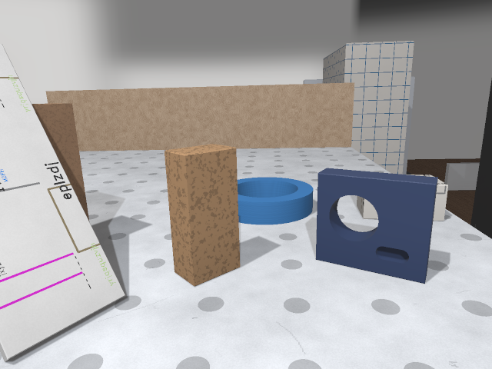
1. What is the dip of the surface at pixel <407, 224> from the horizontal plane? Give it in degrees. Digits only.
90
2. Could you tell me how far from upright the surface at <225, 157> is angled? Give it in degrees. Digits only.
0
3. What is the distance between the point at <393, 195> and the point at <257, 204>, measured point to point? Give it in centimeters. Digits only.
14
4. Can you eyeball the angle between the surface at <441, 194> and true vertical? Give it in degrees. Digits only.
0
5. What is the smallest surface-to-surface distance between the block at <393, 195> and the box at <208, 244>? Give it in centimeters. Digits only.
6
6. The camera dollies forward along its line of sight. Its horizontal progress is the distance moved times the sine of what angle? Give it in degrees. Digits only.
76
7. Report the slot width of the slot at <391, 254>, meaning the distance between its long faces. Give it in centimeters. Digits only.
1
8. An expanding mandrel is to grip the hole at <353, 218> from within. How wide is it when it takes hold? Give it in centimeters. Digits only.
4
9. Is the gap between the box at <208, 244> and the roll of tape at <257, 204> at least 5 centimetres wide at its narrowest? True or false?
True.
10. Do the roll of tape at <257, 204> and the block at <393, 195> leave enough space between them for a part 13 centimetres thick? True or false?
False.
